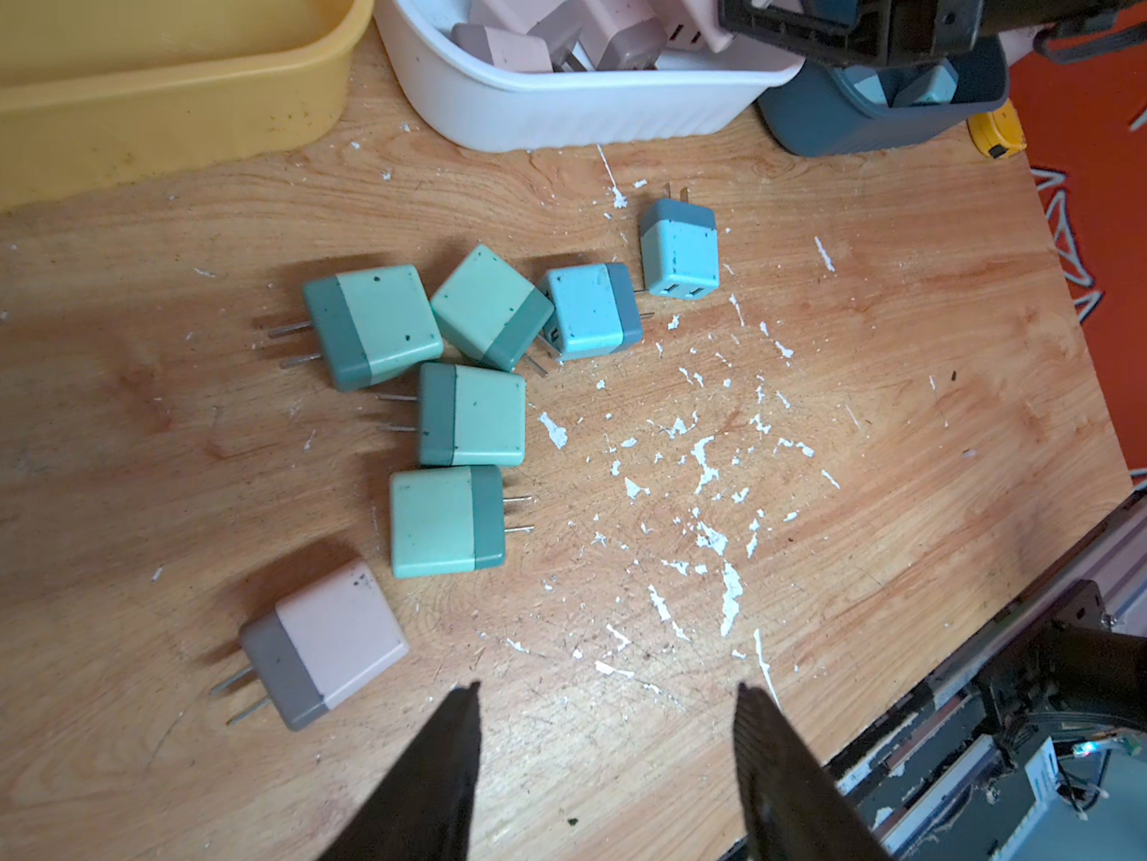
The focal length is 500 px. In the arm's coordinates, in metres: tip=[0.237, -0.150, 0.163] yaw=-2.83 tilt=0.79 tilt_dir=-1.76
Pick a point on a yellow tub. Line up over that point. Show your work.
Yellow tub: pixel (43, 100)
Going straight down, the gripper lands at: (457, 611)
Error right in the picture ≈ -0.133 m
Error up in the picture ≈ 0.143 m
Picture right, in the arm's axes = (cos(yaw), sin(yaw)) = (cos(-2.83), sin(-2.83)) = (-0.952, -0.307)
Picture up, in the arm's axes = (-sin(yaw), cos(yaw)) = (0.307, -0.952)
Move = error right × picture right + error up × picture up = -0.133 × (-0.952, -0.307) + 0.143 × (0.307, -0.952) = (0.171, -0.095) m
New position = tip + move = (0.237, -0.150) + (0.171, -0.095) = (0.408, -0.245) m
Length of the move = √(0.171² + (-0.095)²) = 0.196 m
Lined up before the move (within 0.02 m)? 0.196 ≥ 0.02, so no
